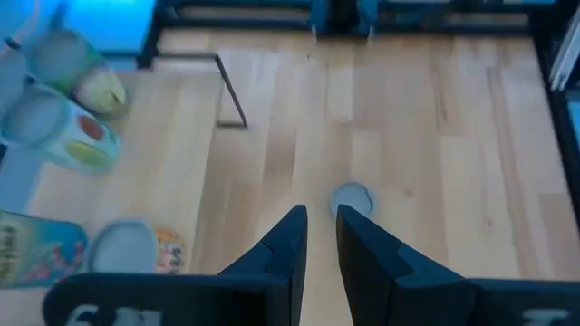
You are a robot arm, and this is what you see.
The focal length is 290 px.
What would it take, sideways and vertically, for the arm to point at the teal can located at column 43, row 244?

23.2 centimeters to the left and 9.8 centimeters down

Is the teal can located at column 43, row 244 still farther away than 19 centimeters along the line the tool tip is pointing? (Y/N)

N

